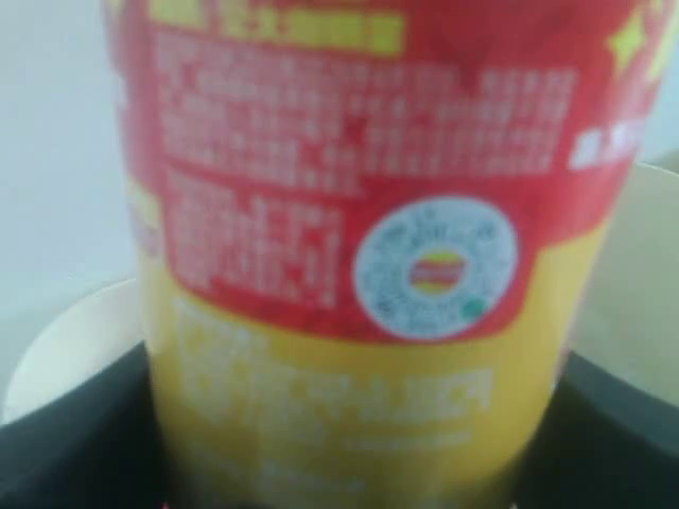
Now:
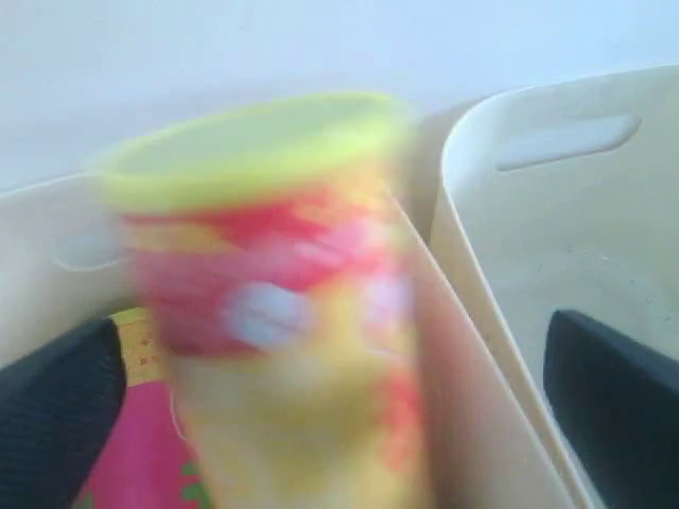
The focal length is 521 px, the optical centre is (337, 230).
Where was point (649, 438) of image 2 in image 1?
on the gripper
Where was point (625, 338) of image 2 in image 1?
on the gripper
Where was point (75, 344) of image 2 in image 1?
on the gripper
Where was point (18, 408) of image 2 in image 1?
on the gripper
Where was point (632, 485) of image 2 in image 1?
on the gripper
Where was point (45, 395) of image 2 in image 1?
on the gripper
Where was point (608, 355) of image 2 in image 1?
on the gripper
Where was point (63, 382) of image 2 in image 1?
on the gripper
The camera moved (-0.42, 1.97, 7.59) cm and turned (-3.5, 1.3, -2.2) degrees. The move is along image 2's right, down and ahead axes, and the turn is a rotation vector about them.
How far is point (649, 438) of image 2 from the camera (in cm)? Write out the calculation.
Same point in image 1: it moves with the camera, so can't triangulate
Depth ≈ 8.6 cm
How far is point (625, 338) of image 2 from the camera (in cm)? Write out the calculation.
Same point in image 1: it moves with the camera, so can't triangulate
Depth ≈ 10.1 cm
